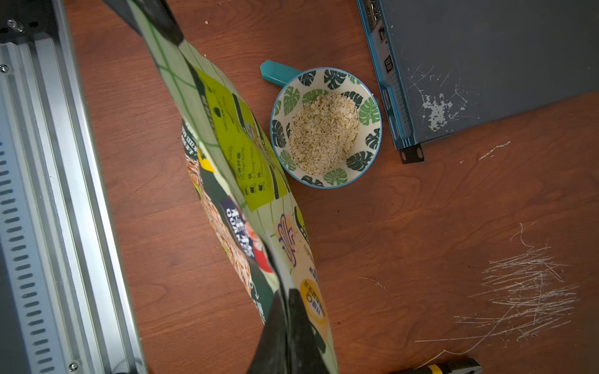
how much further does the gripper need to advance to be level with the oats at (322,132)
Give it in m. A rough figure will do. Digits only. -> 0.21
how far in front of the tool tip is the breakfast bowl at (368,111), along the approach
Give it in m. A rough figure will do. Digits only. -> 0.19
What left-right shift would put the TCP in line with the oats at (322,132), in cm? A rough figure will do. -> right 4
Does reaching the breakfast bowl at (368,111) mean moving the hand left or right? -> right
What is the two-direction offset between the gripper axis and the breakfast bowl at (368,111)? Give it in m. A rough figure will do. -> right 0.09 and up 0.05
